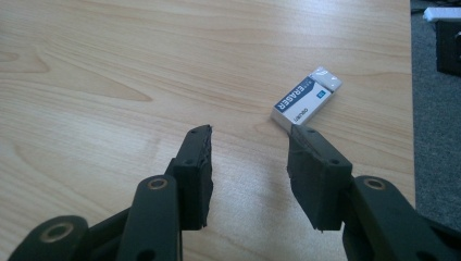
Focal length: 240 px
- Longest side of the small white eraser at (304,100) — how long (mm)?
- 43 mm
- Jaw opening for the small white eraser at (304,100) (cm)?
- 1.7 cm
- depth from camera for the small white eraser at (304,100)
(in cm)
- 12.9 cm
